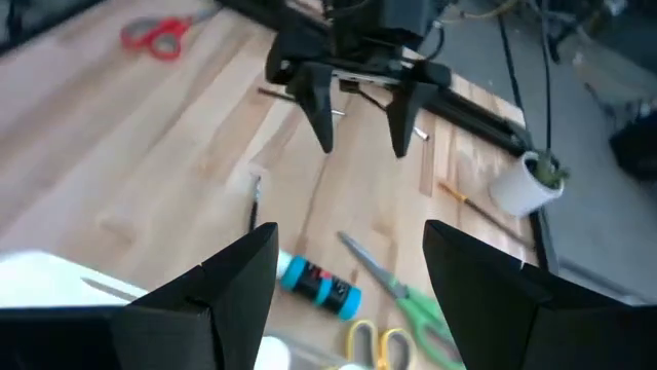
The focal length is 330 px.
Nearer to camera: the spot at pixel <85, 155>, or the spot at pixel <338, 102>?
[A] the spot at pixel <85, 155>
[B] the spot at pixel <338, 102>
A
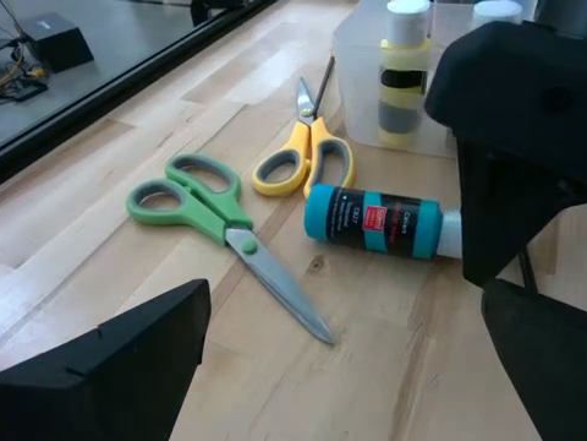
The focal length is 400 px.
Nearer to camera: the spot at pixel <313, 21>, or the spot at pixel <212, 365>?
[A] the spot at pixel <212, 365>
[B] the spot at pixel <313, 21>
A
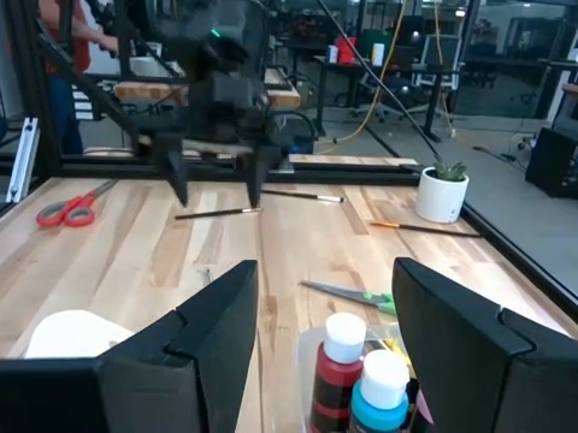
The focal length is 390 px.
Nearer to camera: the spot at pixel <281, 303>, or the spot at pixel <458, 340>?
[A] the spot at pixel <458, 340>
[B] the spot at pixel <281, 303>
A
